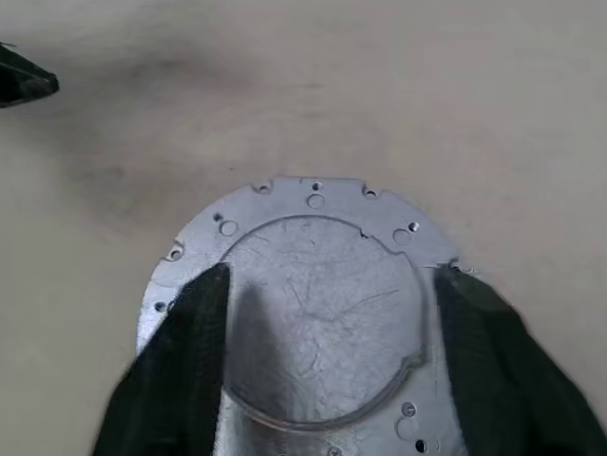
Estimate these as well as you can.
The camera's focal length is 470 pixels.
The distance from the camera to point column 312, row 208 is 12.9 centimetres.
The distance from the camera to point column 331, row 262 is 12.0 centimetres.
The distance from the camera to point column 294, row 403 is 10.5 centimetres.
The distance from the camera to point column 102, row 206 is 19.8 centimetres.
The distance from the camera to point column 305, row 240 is 12.4 centimetres.
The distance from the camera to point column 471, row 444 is 8.7 centimetres.
